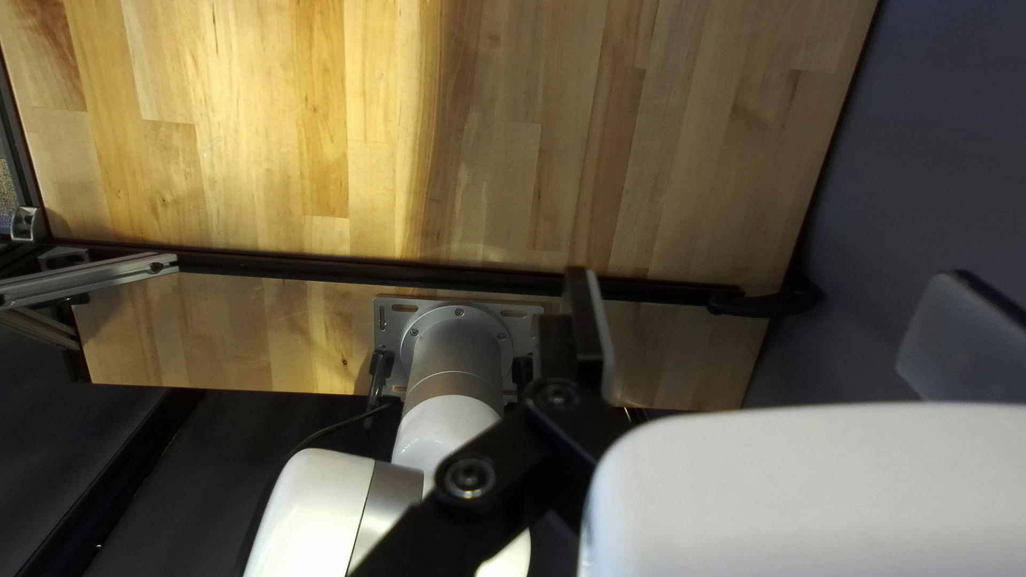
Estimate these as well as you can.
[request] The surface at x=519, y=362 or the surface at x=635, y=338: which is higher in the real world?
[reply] the surface at x=519, y=362
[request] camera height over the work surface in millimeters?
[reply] 562 mm
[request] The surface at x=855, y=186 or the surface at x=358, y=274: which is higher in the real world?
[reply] the surface at x=855, y=186
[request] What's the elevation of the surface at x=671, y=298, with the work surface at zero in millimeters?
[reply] 16 mm
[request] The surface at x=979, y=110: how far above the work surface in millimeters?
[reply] 146 mm
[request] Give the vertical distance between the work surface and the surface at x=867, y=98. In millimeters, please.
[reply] 21 mm
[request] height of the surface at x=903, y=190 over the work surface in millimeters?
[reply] 105 mm
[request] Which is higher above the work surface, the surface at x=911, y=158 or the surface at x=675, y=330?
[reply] the surface at x=911, y=158
